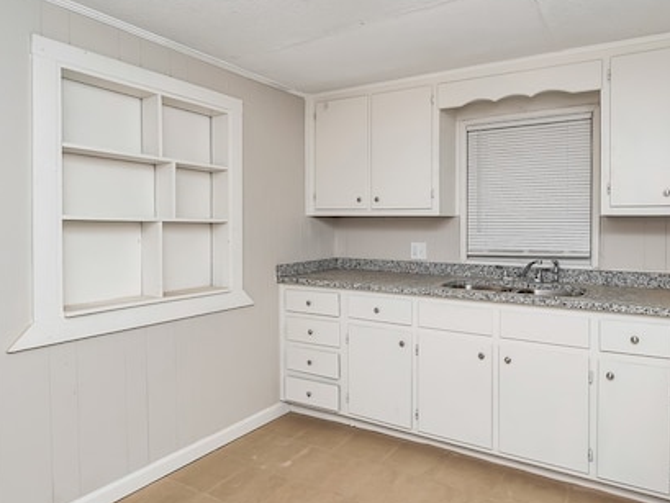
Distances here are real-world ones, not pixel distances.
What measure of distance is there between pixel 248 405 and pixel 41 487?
45.0 inches

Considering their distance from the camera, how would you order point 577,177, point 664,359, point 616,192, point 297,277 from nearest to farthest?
point 664,359 → point 616,192 → point 577,177 → point 297,277

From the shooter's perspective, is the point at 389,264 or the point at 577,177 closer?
the point at 577,177

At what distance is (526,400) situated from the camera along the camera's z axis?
7.31 feet

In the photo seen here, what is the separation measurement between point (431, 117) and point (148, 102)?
63.0 inches

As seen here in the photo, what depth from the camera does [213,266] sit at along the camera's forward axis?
9.54 ft

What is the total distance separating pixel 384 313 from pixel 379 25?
1.54 metres

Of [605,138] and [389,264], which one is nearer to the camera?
[605,138]

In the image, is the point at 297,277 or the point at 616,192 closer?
the point at 616,192

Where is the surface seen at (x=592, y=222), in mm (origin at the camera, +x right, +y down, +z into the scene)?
(1534, -174, 2600)

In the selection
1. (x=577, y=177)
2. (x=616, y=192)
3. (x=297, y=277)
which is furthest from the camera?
(x=297, y=277)

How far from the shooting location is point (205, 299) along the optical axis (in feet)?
8.90

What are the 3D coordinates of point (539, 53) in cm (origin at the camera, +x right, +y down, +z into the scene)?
(112, -108, 243)

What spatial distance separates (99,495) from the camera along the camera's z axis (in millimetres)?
2216

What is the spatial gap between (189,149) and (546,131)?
7.02ft

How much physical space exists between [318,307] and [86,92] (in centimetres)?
168

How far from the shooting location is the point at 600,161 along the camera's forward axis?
246cm

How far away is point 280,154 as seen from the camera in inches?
126

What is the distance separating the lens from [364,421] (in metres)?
2.91

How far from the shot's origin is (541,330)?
2.18 m

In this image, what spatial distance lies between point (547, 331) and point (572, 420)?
0.44 meters

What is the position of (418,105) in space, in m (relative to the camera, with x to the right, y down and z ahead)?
(0.54, -0.92, 2.91)

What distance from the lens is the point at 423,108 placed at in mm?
2895
